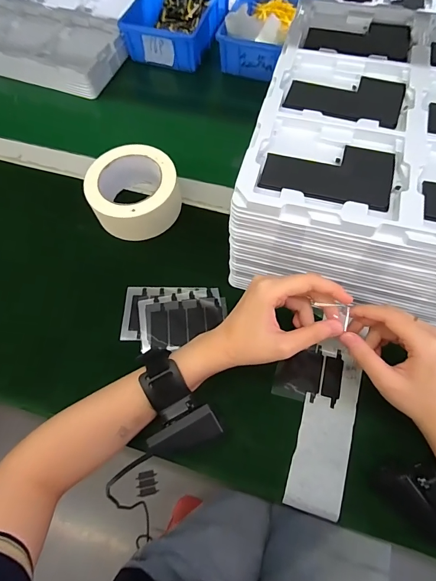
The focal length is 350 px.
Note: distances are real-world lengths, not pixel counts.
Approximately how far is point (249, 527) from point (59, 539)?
695 mm

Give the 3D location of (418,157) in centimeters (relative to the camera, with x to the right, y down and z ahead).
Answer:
(16.8, -11.1, 29.7)

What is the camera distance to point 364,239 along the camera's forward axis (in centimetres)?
28.2

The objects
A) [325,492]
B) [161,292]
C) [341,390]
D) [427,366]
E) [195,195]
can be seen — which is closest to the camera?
[427,366]

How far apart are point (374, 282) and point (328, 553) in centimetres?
33.7

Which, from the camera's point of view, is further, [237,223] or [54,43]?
[54,43]

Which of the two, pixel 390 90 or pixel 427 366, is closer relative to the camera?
pixel 427 366

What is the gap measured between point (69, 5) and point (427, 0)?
63.4cm

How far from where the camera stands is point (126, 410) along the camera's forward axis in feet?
1.034

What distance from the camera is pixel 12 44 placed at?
0.585 m

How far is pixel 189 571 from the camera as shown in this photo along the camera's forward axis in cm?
45.3

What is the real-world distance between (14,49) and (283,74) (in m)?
0.490

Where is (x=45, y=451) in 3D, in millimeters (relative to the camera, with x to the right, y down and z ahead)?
(-147, 138, 302)

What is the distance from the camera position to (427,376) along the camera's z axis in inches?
11.14

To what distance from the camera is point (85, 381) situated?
0.422 m

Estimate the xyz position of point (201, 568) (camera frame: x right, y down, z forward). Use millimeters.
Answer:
(-22, 360, 458)

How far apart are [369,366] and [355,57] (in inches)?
12.33

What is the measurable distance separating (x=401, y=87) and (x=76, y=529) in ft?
3.772

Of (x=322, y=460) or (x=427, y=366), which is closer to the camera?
(x=427, y=366)

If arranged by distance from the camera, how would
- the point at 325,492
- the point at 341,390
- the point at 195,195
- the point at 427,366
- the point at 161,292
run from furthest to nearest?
the point at 195,195, the point at 161,292, the point at 341,390, the point at 325,492, the point at 427,366

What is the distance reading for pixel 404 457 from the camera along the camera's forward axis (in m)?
0.316

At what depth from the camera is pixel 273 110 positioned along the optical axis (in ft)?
1.071

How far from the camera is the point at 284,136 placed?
1.054ft
